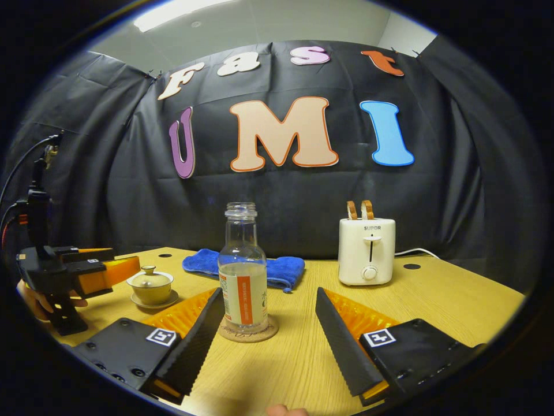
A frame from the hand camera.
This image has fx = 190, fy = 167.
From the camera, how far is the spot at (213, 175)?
About 28.5 inches
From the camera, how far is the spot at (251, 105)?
About 26.8 inches
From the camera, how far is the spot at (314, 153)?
About 25.0 inches
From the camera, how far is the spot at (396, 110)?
About 21.6 inches
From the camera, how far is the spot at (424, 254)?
About 21.4 inches
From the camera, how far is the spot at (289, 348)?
About 7.6 inches
